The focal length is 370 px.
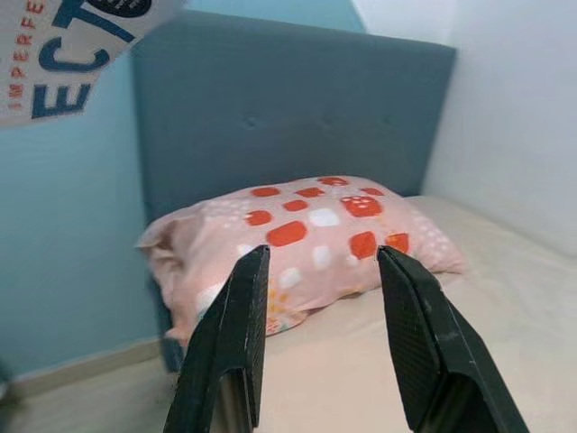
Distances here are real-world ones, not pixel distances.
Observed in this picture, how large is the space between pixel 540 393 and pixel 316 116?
0.69 m

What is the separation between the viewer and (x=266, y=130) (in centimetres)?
86.4

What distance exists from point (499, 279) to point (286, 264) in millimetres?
484

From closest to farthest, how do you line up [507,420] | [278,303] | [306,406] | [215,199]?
1. [507,420]
2. [306,406]
3. [278,303]
4. [215,199]

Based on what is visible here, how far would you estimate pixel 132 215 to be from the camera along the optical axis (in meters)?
0.90

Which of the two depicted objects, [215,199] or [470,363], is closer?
[470,363]

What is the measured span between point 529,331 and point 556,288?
0.19 meters

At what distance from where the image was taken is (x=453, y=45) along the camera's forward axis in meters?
1.04

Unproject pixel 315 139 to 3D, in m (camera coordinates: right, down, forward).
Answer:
(0.066, -0.183, 0.926)

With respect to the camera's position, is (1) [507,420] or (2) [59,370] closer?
(1) [507,420]

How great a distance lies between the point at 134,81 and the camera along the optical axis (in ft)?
2.40

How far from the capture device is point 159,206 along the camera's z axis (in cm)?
83.3

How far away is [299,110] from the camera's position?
2.870ft

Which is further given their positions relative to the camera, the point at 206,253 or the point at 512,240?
the point at 512,240

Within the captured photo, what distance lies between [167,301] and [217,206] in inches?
8.40

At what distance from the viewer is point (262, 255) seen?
3.98 inches

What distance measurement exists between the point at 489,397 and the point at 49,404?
3.958 feet

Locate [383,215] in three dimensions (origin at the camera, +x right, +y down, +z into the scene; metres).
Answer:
(0.189, 0.007, 0.740)

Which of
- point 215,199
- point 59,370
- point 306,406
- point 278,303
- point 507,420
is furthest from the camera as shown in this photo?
point 59,370

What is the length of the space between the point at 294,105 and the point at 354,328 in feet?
1.70

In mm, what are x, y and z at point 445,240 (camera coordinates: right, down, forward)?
(335, 61, 785)

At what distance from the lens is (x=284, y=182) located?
3.090 feet

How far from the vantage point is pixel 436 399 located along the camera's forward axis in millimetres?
72
